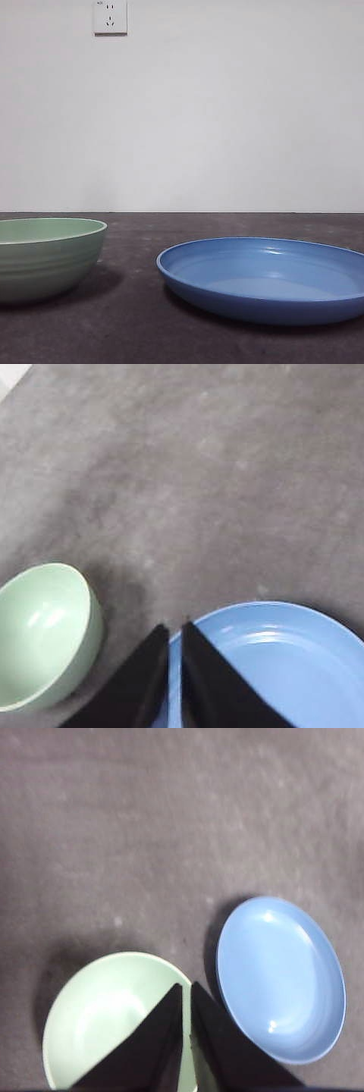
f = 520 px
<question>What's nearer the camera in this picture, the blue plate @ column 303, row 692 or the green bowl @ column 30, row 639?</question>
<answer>blue plate</answer>
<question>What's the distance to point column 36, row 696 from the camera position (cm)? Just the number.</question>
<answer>41.4</answer>
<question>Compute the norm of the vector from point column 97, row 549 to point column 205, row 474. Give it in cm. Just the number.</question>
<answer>14.2</answer>
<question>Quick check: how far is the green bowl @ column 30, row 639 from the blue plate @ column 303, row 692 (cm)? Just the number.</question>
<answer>27.0</answer>
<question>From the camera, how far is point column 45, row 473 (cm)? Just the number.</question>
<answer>69.2</answer>
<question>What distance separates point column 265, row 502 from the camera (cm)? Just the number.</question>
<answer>48.6</answer>
